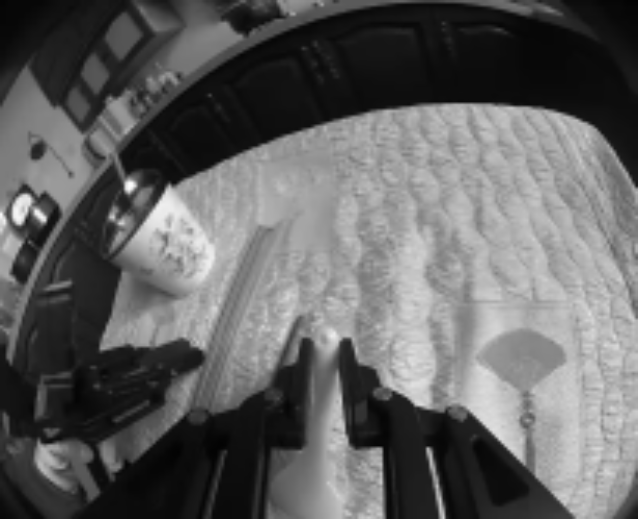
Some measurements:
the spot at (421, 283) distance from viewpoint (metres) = 0.174
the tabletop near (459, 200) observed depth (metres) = 0.193
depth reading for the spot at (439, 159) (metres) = 0.207
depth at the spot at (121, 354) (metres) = 0.171
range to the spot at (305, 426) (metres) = 0.072
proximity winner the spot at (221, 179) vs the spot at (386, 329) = spot at (386, 329)
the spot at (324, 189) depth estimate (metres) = 0.258
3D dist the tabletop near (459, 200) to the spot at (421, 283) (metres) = 0.095
